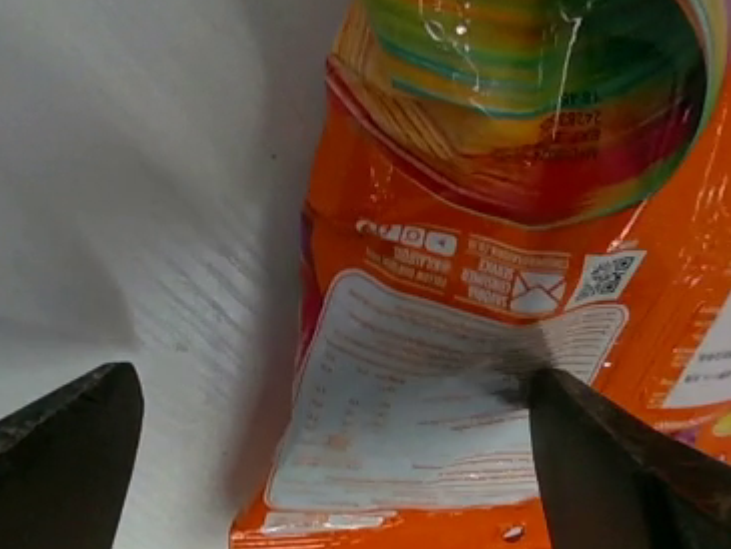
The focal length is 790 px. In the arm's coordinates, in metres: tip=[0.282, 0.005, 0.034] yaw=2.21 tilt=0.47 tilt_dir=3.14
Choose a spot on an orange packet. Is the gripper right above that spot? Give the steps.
Orange packet: pixel (535, 209)
Spot straight below the gripper: (331, 384)
Error right in the image ≈ 0.032 m
Error up in the image ≈ 0.038 m
Image right, in the arm's axes = (cos(yaw), sin(yaw)) = (cos(2.21), sin(2.21)) = (-0.597, 0.803)
Image up, in the arm's axes = (-sin(yaw), cos(yaw)) = (-0.803, -0.597)
Move = error right * image right + error up * image up = 0.032 * (-0.597, 0.803) + 0.038 * (-0.803, -0.597) = (-0.050, 0.003) m
Target = tip + move = (0.282, 0.005) + (-0.050, 0.003) = (0.232, 0.008) m
Distance to move = sqrt((-0.050)^2 + 0.003^2) = 0.050 m
Lined up (within 0.02 m)? 0.050 >= 0.02, so no
